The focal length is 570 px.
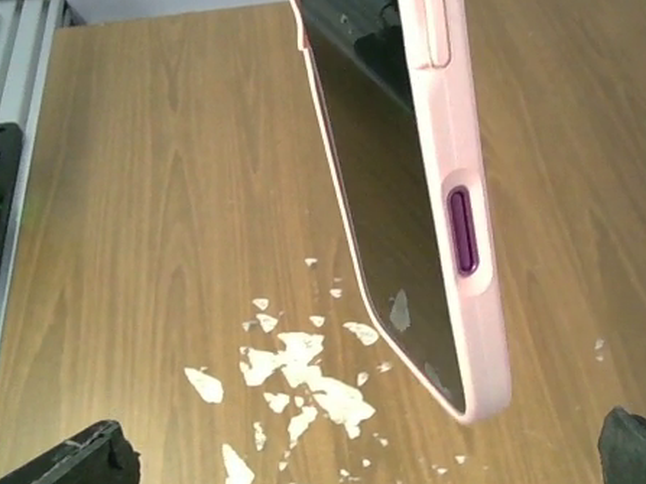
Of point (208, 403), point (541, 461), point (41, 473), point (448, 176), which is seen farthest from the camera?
point (208, 403)

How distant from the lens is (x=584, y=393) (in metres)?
0.38

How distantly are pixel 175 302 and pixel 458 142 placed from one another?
38.0 centimetres

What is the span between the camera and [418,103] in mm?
98

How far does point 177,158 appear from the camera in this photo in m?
0.53

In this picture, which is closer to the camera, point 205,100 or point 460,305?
point 460,305

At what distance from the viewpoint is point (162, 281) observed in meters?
0.46

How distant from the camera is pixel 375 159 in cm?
13.7

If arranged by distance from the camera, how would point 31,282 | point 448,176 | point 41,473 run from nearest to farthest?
point 41,473
point 448,176
point 31,282

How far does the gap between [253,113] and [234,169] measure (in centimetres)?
7.2

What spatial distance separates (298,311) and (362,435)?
0.11 meters

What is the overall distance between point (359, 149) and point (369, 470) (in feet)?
0.93

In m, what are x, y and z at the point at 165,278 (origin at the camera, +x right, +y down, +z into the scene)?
(-0.125, 0.029, 0.462)

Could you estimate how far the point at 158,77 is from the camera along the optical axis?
23.42 inches

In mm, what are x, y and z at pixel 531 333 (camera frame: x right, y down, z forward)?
(156, 68, 411)

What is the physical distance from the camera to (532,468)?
35.9 centimetres

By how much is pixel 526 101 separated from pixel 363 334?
0.958 ft

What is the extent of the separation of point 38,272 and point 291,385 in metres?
0.23

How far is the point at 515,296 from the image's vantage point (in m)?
0.43

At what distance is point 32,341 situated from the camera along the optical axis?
440 millimetres

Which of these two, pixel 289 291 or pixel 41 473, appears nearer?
pixel 41 473

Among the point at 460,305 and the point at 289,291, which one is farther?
the point at 289,291

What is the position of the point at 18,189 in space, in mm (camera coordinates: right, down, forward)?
(-271, -46, 524)
